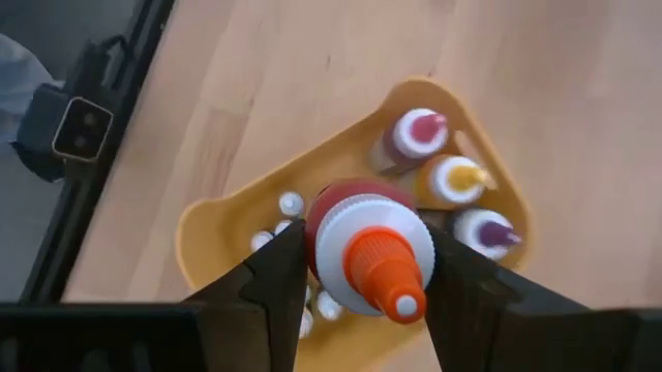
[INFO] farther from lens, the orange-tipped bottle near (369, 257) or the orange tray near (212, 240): the orange tray
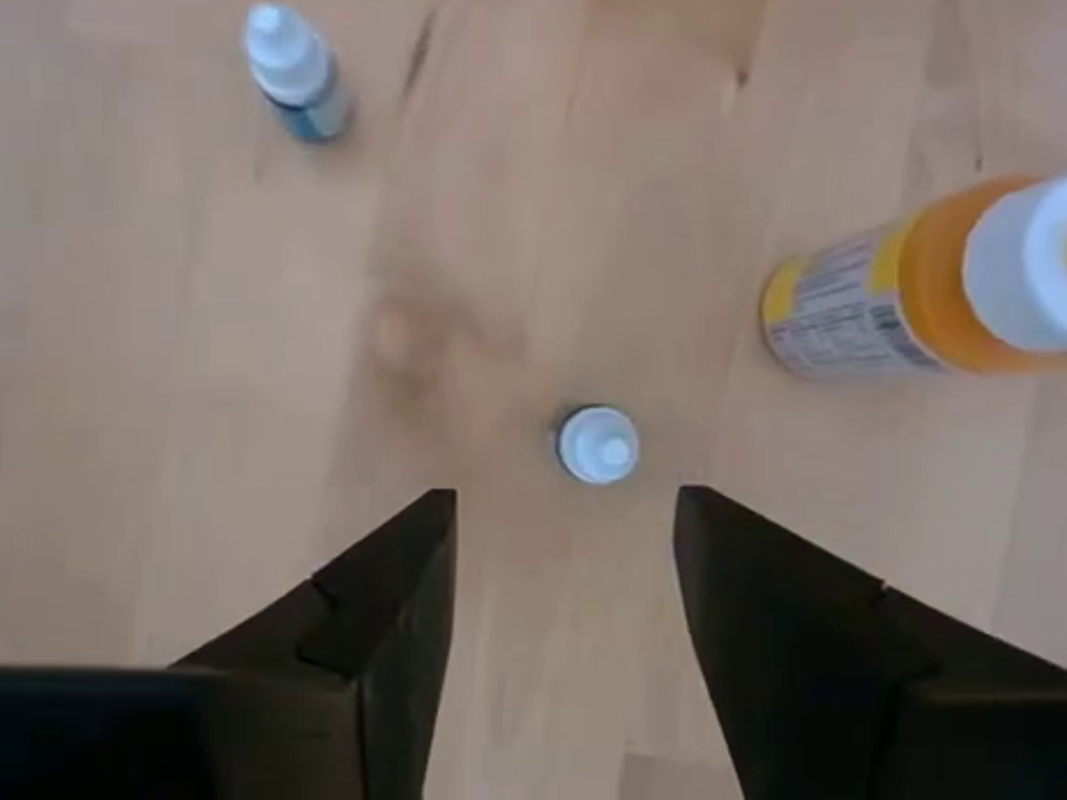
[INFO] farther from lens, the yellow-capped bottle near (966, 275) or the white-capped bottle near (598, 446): the white-capped bottle
